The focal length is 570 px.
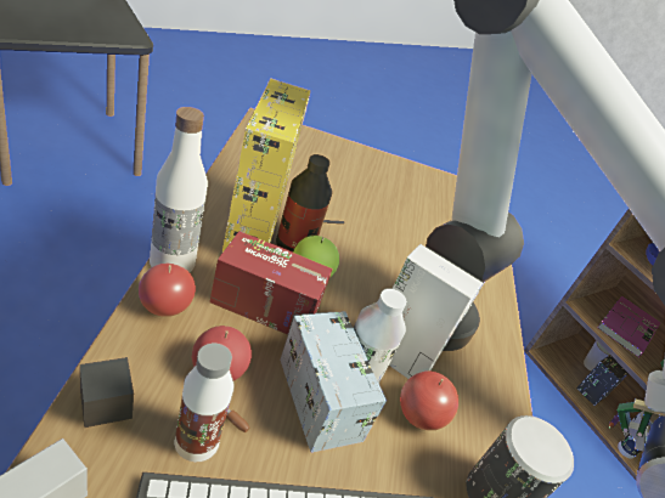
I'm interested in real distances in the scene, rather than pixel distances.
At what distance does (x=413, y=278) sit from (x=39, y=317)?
1.120 meters

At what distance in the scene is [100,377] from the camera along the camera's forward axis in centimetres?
58.1

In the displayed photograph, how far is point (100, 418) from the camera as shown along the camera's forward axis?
0.584 m

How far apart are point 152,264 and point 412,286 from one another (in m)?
0.348

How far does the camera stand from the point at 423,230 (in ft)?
3.293

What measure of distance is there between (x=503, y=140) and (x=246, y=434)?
436mm

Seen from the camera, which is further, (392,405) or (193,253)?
(193,253)

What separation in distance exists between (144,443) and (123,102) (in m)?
1.935

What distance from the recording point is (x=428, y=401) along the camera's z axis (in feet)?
2.132

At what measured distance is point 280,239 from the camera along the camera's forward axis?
2.822 ft

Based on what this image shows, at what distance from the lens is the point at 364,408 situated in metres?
0.598

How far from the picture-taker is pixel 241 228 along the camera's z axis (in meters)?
0.780

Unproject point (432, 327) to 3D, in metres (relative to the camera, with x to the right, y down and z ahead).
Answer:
(0.120, 0.094, 0.680)

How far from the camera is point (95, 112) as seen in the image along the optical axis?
2148 millimetres

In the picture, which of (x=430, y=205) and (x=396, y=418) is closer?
(x=396, y=418)

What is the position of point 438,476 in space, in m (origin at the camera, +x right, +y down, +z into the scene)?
(0.120, 0.258, 0.646)

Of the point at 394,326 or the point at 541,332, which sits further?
the point at 541,332
